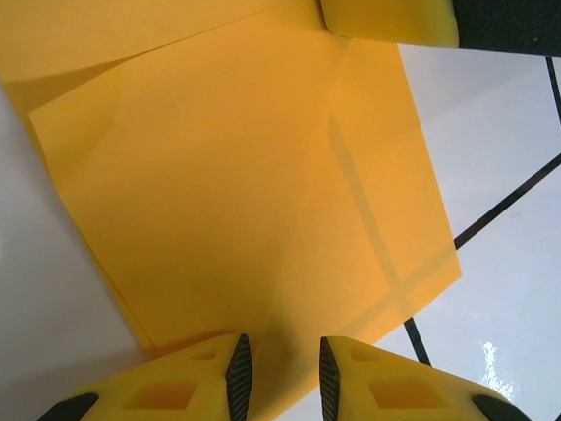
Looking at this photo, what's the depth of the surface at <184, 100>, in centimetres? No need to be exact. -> 8 cm
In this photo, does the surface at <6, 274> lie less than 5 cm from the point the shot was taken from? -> Nope
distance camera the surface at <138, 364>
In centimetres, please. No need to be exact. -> 8 cm
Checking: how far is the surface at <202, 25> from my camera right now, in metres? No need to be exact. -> 0.09 m
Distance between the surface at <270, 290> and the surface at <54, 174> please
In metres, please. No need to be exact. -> 0.05 m
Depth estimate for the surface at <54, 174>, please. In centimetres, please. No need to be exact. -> 7 cm
